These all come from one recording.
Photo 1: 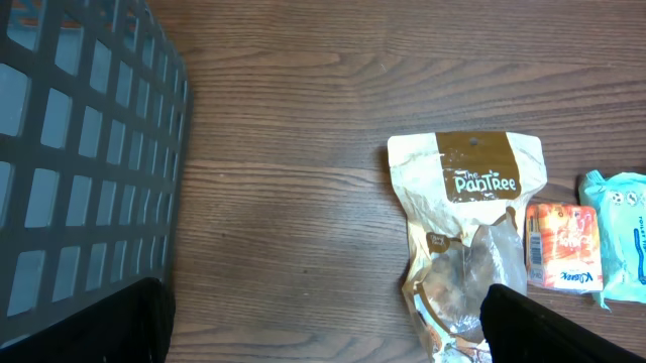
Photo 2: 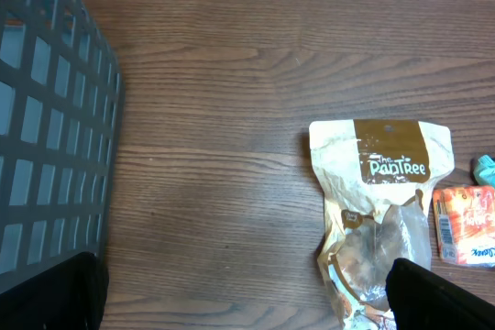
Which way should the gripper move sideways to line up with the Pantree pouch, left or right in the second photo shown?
right
